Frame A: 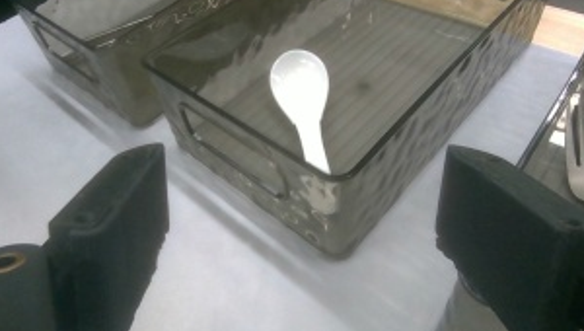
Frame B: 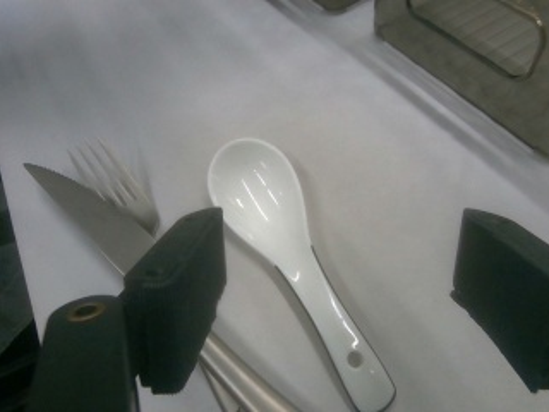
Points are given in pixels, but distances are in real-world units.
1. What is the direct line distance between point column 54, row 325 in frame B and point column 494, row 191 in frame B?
19 cm
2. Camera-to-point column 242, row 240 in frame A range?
25 cm
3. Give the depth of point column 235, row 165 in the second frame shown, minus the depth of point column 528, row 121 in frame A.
-10 cm
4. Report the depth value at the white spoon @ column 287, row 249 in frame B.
17 cm
